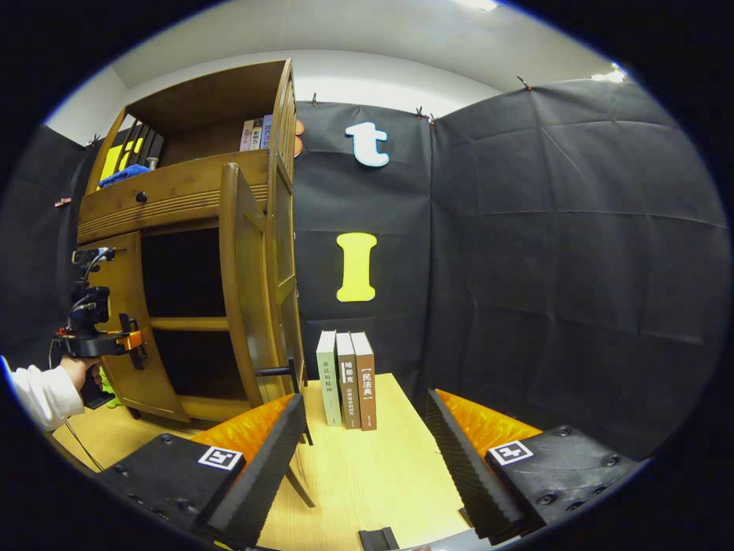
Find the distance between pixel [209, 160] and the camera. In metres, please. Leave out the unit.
0.392
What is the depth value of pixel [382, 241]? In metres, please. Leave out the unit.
1.118
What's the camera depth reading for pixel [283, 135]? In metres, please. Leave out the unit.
0.527
